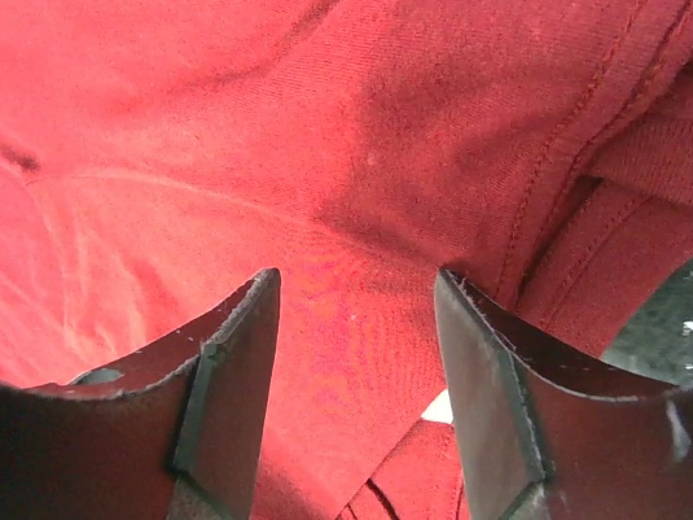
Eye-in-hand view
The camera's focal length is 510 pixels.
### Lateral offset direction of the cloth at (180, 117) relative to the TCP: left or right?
Pretty sure it's left.

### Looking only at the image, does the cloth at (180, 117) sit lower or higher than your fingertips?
In the image, the cloth at (180, 117) appears higher than the fingertips.

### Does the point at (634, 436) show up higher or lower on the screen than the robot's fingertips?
In the picture, the point at (634, 436) appears lower than the robot's fingertips.

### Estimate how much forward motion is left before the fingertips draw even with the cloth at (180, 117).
59 millimeters.

